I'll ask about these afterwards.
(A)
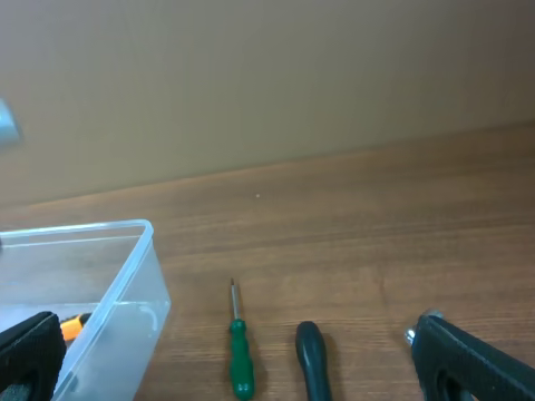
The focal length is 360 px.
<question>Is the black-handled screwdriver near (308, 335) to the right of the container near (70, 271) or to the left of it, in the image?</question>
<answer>Right.</answer>
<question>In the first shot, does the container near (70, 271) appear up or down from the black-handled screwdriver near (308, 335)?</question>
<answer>Up.</answer>
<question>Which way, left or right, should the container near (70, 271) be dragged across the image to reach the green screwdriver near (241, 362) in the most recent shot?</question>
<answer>Right.</answer>
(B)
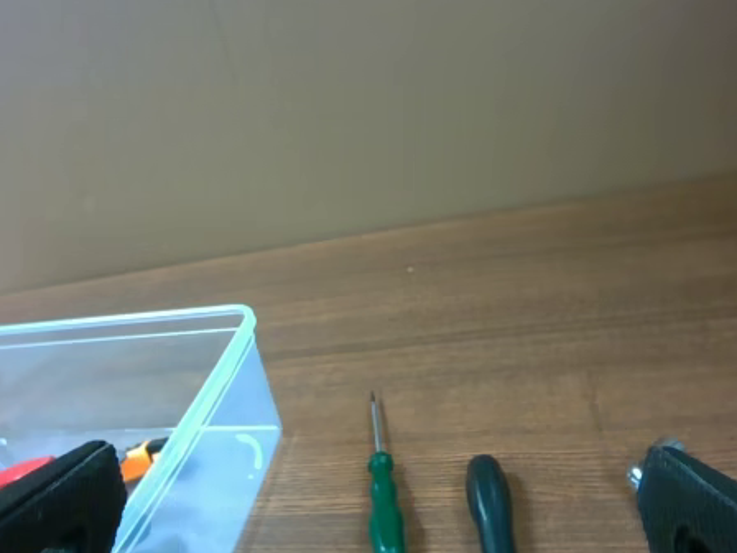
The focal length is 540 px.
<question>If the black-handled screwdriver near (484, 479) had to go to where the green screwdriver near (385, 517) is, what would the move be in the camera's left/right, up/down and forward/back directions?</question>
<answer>Left 0.053 meters; down 0.019 meters; back 0.004 meters.</answer>
